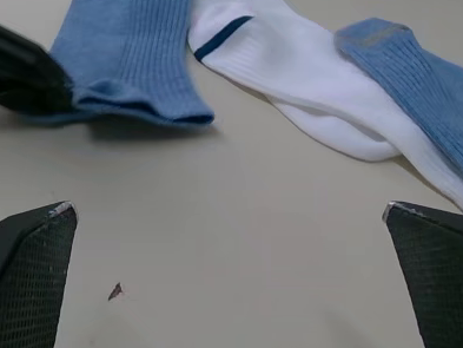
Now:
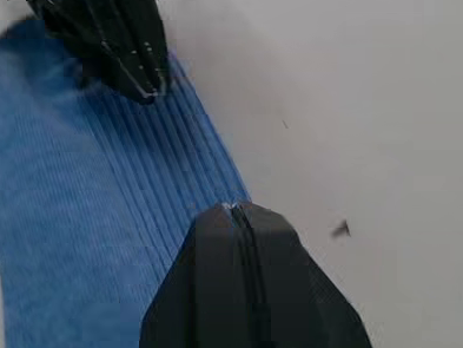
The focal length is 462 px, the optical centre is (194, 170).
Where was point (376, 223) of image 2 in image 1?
[142, 278]
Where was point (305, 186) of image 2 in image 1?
[82, 262]
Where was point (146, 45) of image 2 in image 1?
moved
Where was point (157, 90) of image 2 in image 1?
moved
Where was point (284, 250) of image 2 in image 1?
on the gripper
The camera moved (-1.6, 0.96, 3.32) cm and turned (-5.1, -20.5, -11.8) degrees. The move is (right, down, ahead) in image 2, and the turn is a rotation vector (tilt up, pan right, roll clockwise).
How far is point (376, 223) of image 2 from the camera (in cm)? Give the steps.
Same point in image 1: (142, 278)
Lens distortion: small
Without the rotation = (142, 278) rotated by (5.1, 20.5, 11.8) degrees = (291, 241)
Disparity in x = 291 - 376 = -85 px
Pixels from centre = 291 - 194 = 97 px
Depth = (focal length * move right - pixels from centre * move ahead) / disparity = (462 * (-1.6) - 97 * 3.32) / (-85) = (-739.2 - 322.04) / (-85) = -1061.24 / (-85) = 12.5 cm
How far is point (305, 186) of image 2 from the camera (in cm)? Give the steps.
Same point in image 1: (82, 262)
Lens distortion: small
Without the rotation = (82, 262) rotated by (5.1, 20.5, 11.8) degrees = (237, 211)
Disparity in x = 237 - 305 = -68 px
Pixels from centre = 237 - 194 = 43 px
Depth = (focal length * move right - pixels from centre * move ahead) / disparity = (462 * (-1.6) - 43 * 3.32) / (-68) = (-739.2 - 142.76) / (-68) = -881.96 / (-68) = 13.0 cm
